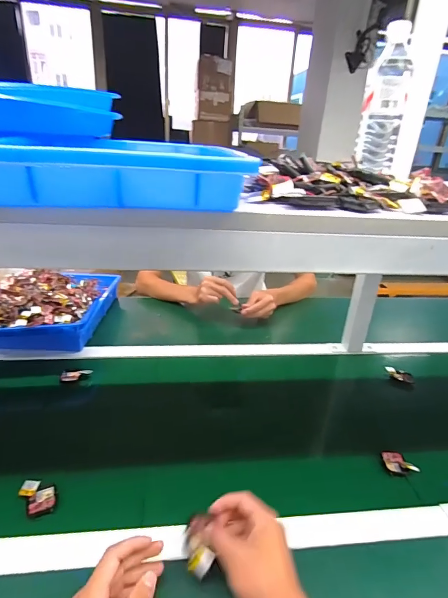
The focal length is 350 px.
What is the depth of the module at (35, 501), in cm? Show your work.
Opposite edges: (18, 495), (57, 495)
Actual size: about 5.5 cm
Size in pixels = 57 - 18 = 39 px
Depth = focal length * actual size / size in pixels = 350 * 5.5 / 39 = 49.4 cm
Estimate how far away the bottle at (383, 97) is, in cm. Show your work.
Opposite edges: (401, 19), (371, 171)
Actual size: about 24.4 cm
Size in pixels = sqrt((401 - 371)^2 + (171 - 19)^2) = 155 px
Depth = focal length * actual size / size in pixels = 350 * 24.4 / 155 = 55.1 cm
